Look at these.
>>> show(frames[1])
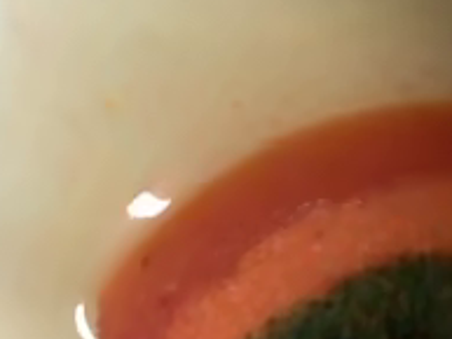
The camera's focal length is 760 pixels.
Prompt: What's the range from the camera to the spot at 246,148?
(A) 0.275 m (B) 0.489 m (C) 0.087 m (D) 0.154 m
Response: C

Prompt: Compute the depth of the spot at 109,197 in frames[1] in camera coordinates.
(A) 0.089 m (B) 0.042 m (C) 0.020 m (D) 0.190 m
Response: A

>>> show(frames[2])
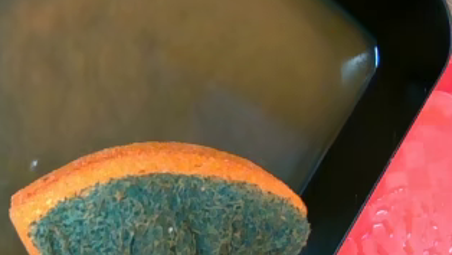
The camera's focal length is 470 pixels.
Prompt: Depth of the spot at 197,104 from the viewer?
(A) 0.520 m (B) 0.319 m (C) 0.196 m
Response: C

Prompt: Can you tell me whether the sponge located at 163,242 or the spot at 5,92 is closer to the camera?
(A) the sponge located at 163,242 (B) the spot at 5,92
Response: A

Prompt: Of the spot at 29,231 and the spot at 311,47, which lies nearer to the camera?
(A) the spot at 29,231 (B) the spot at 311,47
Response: A

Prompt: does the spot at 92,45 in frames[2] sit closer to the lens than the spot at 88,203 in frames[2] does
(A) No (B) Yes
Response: A

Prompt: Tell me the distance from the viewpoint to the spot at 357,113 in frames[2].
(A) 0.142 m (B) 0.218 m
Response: B

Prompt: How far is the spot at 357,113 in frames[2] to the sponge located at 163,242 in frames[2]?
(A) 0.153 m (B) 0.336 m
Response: A

